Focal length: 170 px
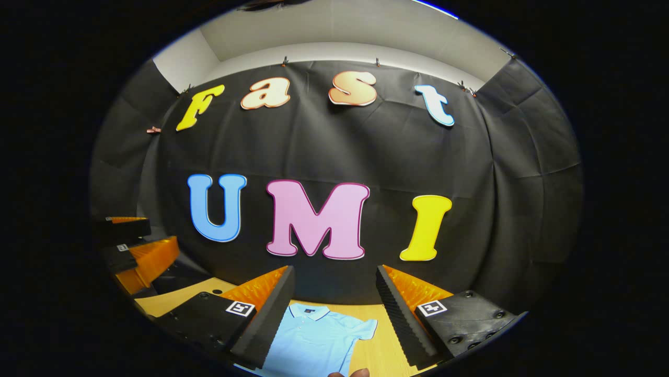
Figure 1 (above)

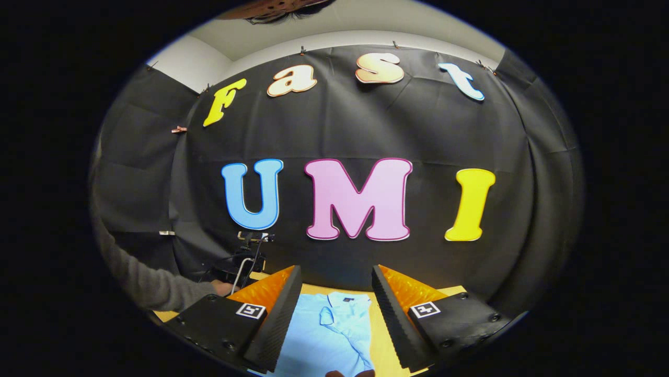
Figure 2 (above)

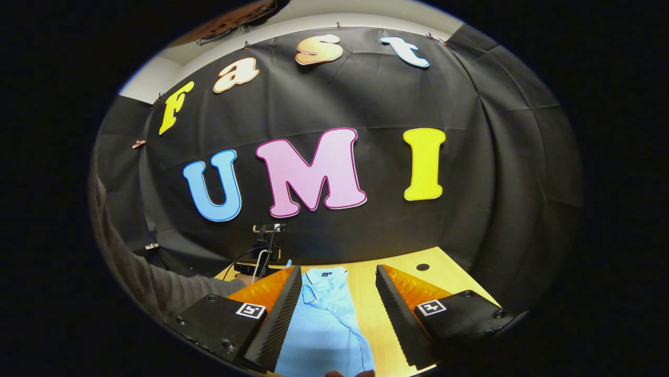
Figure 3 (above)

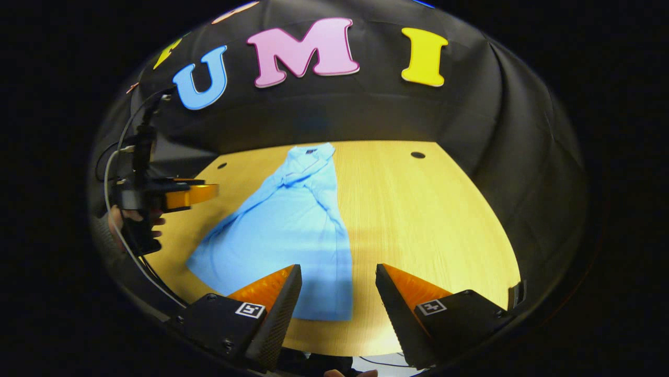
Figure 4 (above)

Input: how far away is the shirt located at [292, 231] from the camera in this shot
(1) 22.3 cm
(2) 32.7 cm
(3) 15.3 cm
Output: (2)
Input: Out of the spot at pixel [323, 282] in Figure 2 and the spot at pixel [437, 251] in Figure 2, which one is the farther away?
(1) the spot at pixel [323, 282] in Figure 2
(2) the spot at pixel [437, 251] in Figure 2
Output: (1)
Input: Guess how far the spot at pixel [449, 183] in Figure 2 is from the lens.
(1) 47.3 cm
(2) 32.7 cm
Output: (1)
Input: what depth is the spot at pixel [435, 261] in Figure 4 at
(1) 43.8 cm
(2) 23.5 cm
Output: (2)
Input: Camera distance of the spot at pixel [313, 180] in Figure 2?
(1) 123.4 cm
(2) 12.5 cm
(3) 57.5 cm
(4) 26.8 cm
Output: (3)
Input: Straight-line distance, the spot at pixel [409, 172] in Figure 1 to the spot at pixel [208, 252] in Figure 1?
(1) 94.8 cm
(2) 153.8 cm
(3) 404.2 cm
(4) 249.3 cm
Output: (1)
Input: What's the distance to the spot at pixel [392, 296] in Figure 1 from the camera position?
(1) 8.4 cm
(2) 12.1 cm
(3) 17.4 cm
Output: (1)
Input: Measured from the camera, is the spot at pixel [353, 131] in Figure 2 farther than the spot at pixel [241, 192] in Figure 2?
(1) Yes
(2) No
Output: (2)
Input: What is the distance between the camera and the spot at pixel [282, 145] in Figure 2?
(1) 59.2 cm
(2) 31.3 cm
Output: (1)
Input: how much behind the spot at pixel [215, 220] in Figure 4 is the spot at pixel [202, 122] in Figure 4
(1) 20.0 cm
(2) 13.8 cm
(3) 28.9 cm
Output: (2)
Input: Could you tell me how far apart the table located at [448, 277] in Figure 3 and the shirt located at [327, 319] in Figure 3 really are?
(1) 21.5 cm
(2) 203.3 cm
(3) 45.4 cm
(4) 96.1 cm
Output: (3)
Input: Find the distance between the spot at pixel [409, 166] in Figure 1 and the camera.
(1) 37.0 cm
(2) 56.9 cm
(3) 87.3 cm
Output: (2)
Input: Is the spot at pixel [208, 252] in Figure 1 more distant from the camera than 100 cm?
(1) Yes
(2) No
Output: (2)
